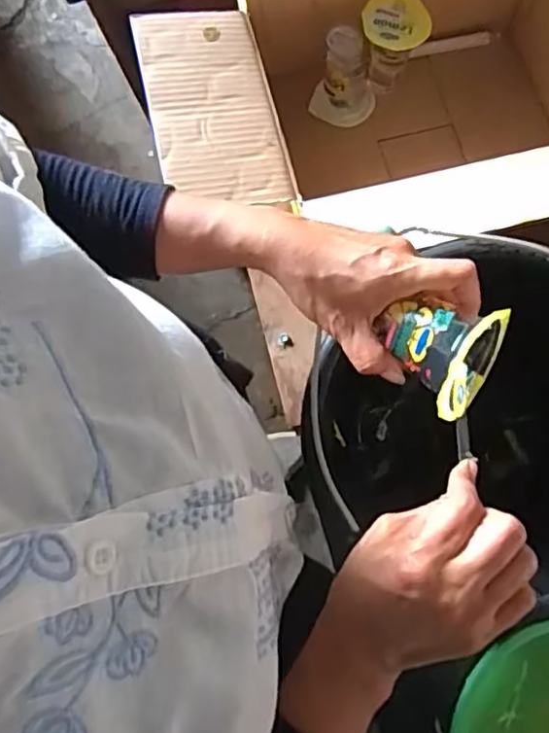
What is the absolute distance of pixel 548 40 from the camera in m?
0.654

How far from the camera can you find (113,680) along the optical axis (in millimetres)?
241

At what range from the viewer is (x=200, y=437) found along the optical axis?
0.940 feet

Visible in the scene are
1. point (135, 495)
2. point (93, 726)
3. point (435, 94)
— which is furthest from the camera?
point (435, 94)

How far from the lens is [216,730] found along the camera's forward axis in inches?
10.19

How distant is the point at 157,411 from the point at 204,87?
1.493 feet

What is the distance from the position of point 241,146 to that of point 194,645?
18.50 inches

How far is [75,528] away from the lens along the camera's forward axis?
236mm

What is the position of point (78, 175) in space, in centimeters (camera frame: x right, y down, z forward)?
(-12.2, -12.7, 41.3)

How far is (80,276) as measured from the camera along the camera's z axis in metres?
0.257

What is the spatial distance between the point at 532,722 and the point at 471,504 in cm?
39.4

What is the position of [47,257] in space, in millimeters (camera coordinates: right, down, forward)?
(-85, -45, 253)

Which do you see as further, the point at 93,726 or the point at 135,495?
the point at 135,495

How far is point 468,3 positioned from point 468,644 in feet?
2.212

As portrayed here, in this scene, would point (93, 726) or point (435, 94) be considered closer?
point (93, 726)

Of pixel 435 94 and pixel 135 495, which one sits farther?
pixel 435 94

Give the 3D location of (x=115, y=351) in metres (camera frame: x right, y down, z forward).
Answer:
(-0.060, -0.010, 0.262)

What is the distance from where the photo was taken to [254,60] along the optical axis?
62.8 cm

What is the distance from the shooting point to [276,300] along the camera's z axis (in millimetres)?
729

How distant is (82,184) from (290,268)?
0.143 meters

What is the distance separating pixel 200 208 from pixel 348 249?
0.322 feet

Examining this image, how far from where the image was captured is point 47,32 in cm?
155.6

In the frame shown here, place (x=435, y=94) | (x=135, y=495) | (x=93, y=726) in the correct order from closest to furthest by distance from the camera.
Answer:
(x=93, y=726) < (x=135, y=495) < (x=435, y=94)
